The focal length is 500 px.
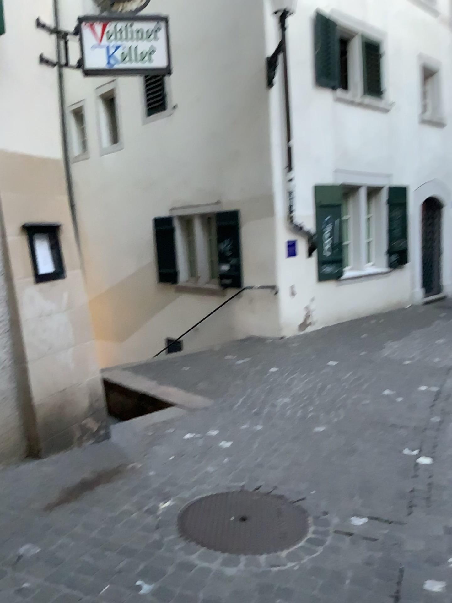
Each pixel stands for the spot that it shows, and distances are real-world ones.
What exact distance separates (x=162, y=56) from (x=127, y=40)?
30cm

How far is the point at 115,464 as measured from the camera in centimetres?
354

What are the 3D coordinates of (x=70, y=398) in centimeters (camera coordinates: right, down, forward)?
(-122, 81, 396)

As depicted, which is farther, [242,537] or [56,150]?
[56,150]

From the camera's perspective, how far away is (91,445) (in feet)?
13.1

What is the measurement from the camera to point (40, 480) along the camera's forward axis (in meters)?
3.21

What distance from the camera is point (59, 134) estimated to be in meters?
4.14

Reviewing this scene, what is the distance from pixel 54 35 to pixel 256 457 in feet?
11.8

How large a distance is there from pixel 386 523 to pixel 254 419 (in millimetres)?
1930

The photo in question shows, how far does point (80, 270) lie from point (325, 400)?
104 inches

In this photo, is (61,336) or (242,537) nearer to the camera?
(242,537)

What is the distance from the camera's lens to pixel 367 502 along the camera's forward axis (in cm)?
294

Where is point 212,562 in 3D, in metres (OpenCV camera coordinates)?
(-0.06, 1.22, 2.29)

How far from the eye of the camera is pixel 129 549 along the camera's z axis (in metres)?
2.39

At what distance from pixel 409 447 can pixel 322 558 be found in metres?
1.70

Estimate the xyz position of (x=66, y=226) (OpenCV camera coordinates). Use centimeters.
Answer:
(-128, -55, 403)

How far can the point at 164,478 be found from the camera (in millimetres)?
3275

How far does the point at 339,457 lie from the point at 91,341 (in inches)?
93.1

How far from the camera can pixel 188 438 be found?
13.6ft

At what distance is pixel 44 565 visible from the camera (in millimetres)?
2244
